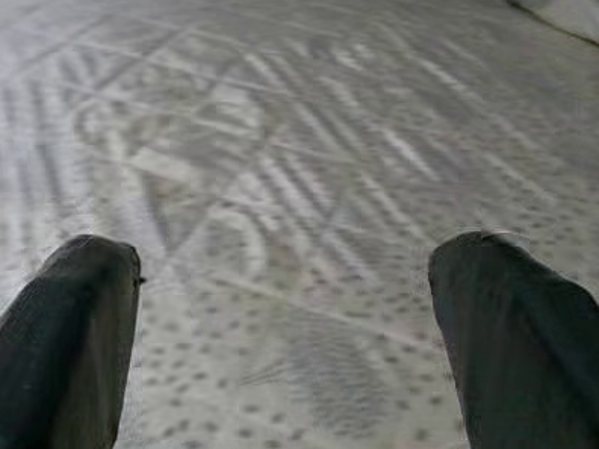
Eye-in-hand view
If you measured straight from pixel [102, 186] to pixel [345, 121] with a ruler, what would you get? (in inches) 10.4
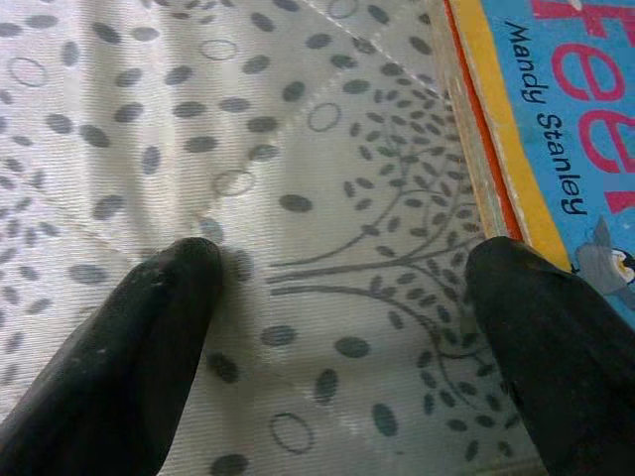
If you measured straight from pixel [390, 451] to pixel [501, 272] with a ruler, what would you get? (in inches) 1.9
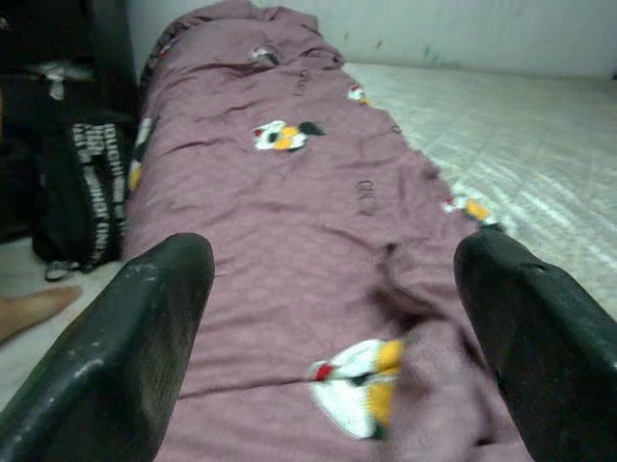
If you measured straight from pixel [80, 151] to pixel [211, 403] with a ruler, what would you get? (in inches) 32.6
